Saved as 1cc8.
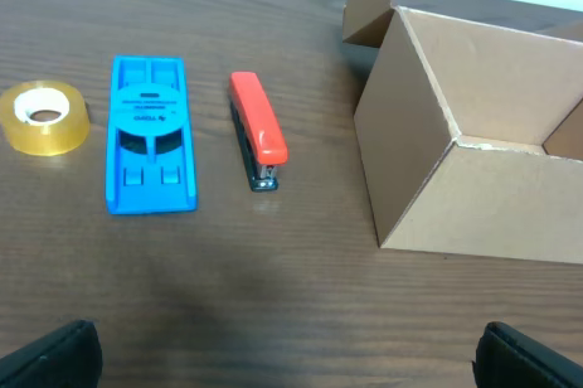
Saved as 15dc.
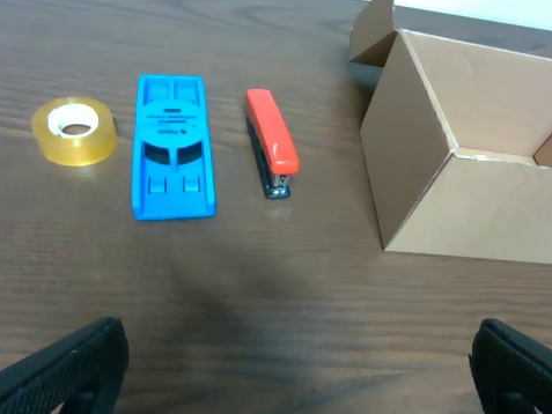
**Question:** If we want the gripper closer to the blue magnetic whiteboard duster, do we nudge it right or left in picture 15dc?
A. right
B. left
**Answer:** B.

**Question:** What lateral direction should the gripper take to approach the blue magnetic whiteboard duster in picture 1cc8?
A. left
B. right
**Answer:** A.

